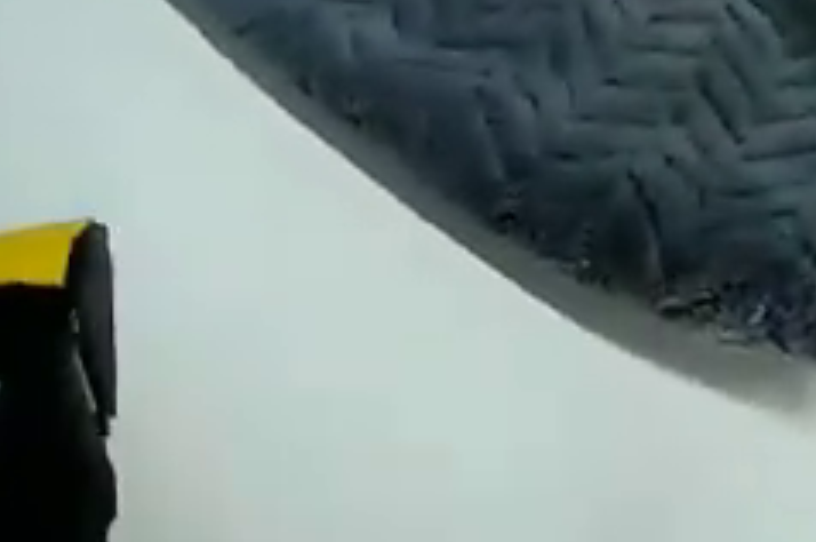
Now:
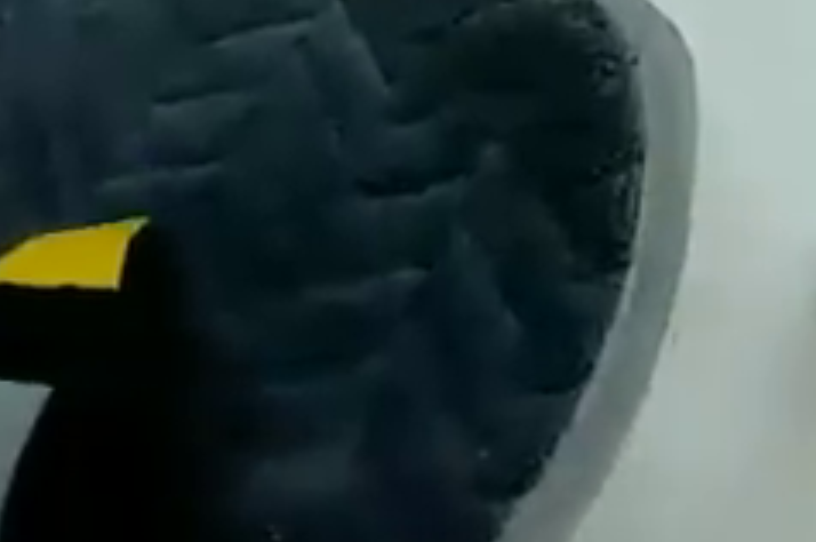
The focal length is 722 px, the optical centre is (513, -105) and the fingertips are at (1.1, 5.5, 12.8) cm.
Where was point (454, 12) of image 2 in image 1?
[815, 3]
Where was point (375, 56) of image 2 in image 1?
[771, 22]
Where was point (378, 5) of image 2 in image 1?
out of view
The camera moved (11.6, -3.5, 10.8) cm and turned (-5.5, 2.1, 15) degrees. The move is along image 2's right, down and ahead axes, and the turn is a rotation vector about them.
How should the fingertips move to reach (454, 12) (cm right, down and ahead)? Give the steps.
Match in image 1: (815, 3)
Lens distortion: too large to triangulate
Depth by eye: about 14.3 cm
Right of the camera = (x - centre x) * depth / focal length = (454 - 513) * 14.3 / 722 = -1.2 cm
Down from the camera = (y - centre y) * depth / focal length = (12 - (-105)) * 14.3 / 722 = 2.3 cm
From the fingertips = (right, down, depth) - fingertips = (-1.2, 2.3, 14.3) - (1.1, 5.5, 12.8) = (-2.3, -3.2, 1.5) cm
Would closing now pinch that exact spot? no
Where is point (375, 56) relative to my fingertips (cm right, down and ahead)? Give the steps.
Match in image 1: (771, 22)
Lens distortion: too large to triangulate
Depth by eye: about 14.0 cm
Right of the camera = (x - centre x) * depth / focal length = (375 - 513) * 14.0 / 722 = -2.7 cm
Down from the camera = (y - centre y) * depth / focal length = (56 - (-105)) * 14.0 / 722 = 3.1 cm
From the fingertips = (right, down, depth) - fingertips = (-2.7, 3.1, 14.0) - (1.1, 5.5, 12.8) = (-3.8, -2.4, 1.2) cm
Would closing now pinch that exact spot? no
